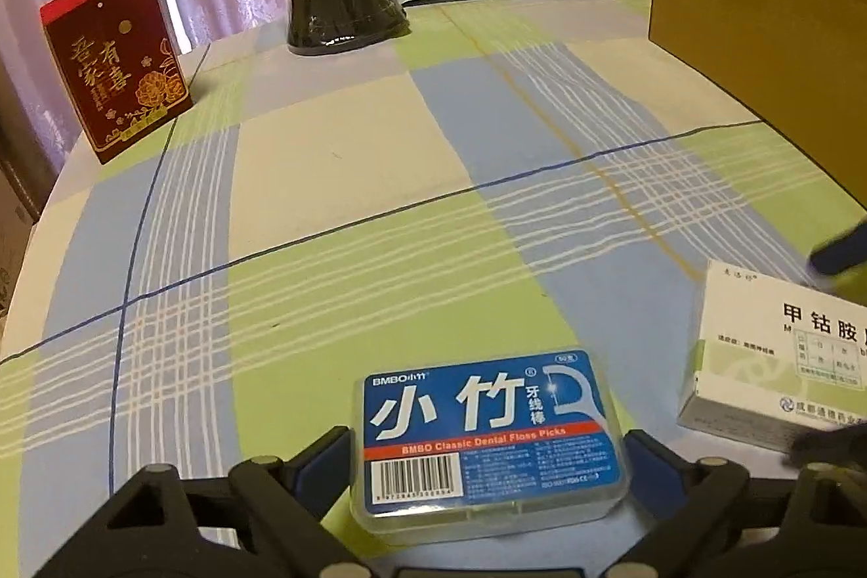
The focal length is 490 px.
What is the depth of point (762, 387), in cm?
15.5
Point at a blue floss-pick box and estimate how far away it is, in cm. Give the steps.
Position in the image: (488, 430)
Endpoints: (354, 464), (620, 432)
Size in pixels = √((620 - 354)² + (464 - 432)²) = 268 px
True size ≈ 7.5 cm
Distance from the camera = focal length × true size / size in pixels = 490 × 7.5 / 268 = 13.7 cm
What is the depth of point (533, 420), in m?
0.134
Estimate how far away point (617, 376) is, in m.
0.189
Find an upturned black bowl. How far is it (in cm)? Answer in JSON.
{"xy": [344, 3], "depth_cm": 38.1}
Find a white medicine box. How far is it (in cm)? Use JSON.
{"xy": [803, 358], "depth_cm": 16.0}
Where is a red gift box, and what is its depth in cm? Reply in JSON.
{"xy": [117, 69], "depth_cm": 28.2}
